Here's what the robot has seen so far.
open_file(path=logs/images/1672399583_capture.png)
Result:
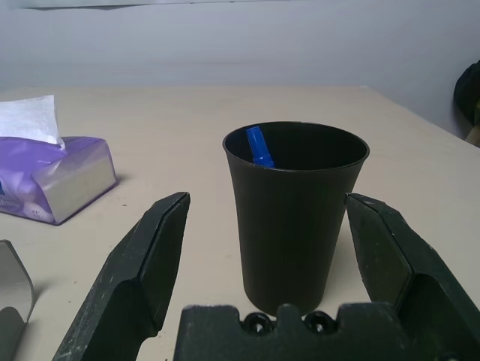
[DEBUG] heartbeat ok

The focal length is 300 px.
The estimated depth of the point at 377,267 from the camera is 9 cm.
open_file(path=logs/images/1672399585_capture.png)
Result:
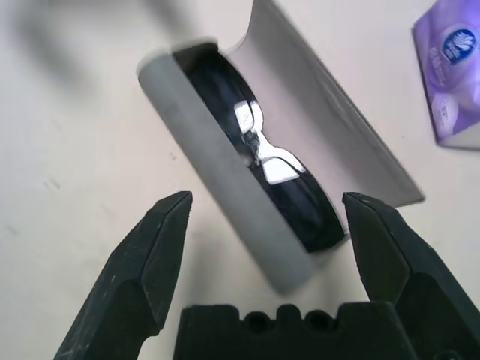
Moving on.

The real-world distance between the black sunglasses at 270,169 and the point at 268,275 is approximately 6 cm.
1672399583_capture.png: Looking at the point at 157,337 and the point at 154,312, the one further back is the point at 157,337.
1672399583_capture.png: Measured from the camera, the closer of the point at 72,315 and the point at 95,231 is the point at 72,315.
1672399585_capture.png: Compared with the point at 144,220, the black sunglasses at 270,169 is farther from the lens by 7 cm.
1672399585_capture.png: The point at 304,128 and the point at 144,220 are 14 cm apart.
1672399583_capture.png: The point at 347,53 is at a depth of 115 cm.
